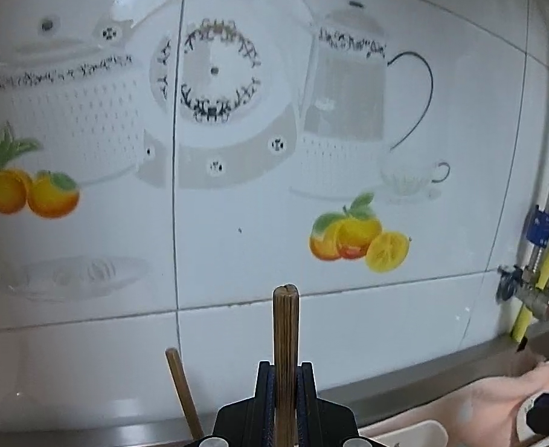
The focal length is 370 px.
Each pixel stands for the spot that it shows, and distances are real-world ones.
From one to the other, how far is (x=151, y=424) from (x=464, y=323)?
356 millimetres

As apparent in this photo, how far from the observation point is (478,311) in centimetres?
39.2

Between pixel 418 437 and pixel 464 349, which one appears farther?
pixel 464 349

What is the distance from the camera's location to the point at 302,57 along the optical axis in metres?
0.229

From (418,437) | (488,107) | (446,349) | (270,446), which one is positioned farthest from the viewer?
(446,349)

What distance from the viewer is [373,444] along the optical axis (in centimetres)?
7.2

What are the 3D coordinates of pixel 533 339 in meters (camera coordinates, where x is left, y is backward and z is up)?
(-0.389, -0.439, -0.158)

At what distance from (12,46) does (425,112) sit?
29.6 cm

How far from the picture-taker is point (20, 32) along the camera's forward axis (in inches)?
6.35

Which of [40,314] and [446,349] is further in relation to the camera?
[446,349]

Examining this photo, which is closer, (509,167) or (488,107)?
(488,107)

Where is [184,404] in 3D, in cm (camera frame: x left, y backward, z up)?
(5.5, -19.9, -10.6)

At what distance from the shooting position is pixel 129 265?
0.233 metres

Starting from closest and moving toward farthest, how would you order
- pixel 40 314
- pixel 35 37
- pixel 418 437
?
pixel 35 37 → pixel 40 314 → pixel 418 437

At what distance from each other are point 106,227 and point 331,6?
20.8 centimetres

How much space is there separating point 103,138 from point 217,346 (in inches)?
6.89

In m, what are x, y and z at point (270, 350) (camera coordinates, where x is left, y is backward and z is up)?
(0.003, -0.297, -0.105)

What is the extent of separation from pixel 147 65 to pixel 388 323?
299 millimetres

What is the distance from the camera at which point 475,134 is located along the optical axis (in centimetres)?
30.1

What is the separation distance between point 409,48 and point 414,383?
0.323 metres

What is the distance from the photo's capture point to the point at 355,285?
0.307 metres

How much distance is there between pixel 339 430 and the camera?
0.261 ft

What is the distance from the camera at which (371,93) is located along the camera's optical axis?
10.02 inches
